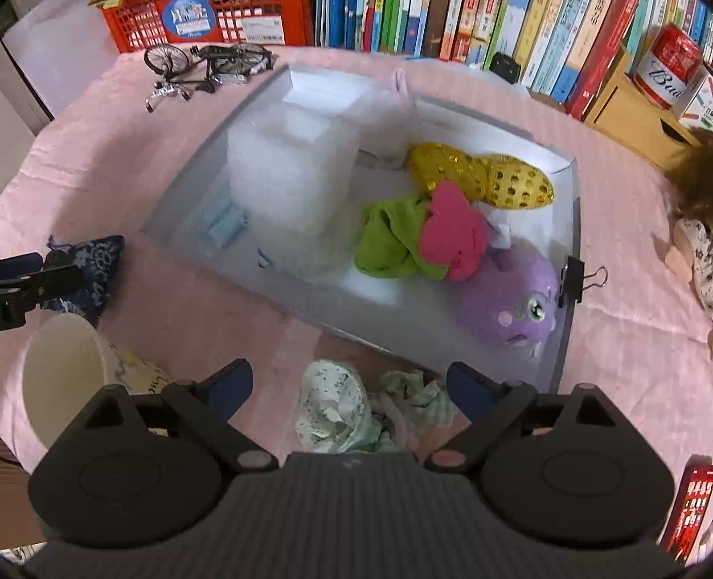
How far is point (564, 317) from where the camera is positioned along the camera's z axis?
0.616 feet

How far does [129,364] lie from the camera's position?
146 mm

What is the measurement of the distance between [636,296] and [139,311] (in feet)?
1.418

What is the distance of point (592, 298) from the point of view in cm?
22.7

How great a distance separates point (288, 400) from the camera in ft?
0.653

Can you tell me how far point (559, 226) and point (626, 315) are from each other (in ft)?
0.348

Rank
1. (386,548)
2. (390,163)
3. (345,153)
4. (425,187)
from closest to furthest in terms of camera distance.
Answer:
(386,548) < (345,153) < (425,187) < (390,163)

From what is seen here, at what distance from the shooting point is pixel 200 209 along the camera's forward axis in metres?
0.243

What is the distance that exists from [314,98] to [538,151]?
0.225 meters

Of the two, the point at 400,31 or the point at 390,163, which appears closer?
the point at 390,163

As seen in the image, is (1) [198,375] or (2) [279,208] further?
(1) [198,375]

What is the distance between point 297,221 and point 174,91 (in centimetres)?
30.1

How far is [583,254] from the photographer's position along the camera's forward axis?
0.243 metres

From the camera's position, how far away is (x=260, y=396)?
19.9cm

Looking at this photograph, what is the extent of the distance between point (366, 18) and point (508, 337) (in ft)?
1.260

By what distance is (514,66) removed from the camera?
329 mm

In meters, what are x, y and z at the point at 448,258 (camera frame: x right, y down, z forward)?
(0.049, -0.013, 0.165)

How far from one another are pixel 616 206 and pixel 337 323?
316 millimetres

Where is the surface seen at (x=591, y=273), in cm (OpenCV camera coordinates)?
(20.8, -0.8, 23.6)

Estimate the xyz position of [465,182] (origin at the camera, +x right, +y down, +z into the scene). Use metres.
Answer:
(0.078, -0.070, 0.214)

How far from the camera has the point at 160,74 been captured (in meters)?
0.300

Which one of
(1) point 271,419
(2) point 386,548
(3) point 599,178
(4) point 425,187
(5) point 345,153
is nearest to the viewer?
(2) point 386,548

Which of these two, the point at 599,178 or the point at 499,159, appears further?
the point at 599,178
